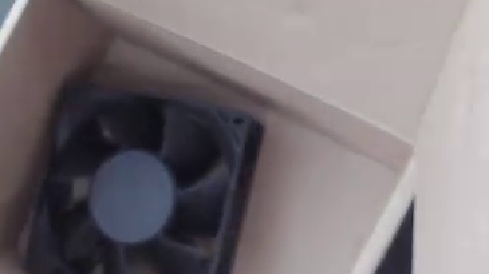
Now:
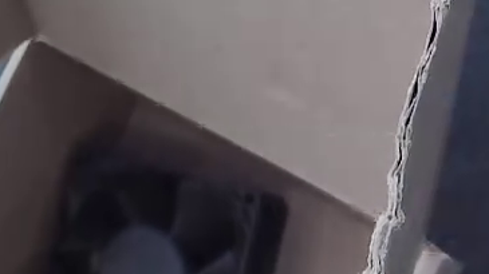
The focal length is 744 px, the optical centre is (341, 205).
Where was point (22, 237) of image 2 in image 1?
[13, 166]
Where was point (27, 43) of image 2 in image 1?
out of view
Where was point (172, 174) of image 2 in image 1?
[158, 101]
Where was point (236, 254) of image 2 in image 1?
[226, 170]
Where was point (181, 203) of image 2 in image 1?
[168, 127]
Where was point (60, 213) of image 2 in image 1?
[47, 143]
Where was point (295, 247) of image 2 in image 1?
[270, 165]
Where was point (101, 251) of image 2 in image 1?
[91, 176]
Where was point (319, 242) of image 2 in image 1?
[293, 160]
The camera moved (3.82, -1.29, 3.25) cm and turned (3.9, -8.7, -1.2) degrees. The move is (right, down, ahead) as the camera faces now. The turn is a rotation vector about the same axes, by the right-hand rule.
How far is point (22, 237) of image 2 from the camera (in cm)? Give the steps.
In image 1: (13, 166)
Lens distortion: too large to triangulate
Estimated depth ≈ 29.8 cm
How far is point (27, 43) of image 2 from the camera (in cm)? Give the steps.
In image 1: out of view, so can't triangulate
Estimated depth ≈ 25.0 cm
